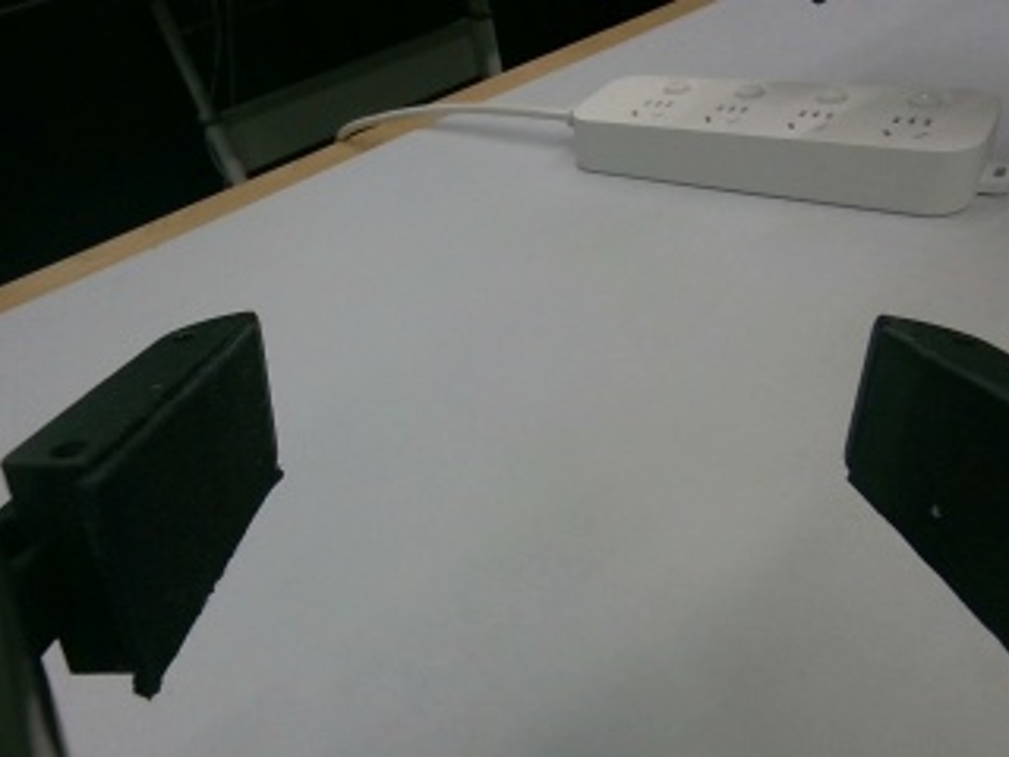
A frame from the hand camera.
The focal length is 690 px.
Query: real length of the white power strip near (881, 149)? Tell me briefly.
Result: Measured along its longest side, the white power strip near (881, 149) is about 19.9 centimeters.
